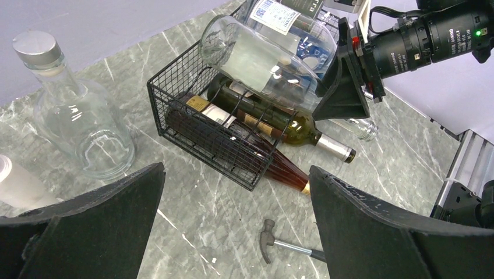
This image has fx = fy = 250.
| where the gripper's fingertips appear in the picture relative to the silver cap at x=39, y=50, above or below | below |
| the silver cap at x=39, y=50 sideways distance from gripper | 181 mm left |
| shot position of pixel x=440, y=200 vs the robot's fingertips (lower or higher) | lower |
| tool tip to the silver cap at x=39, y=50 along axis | 122 mm |
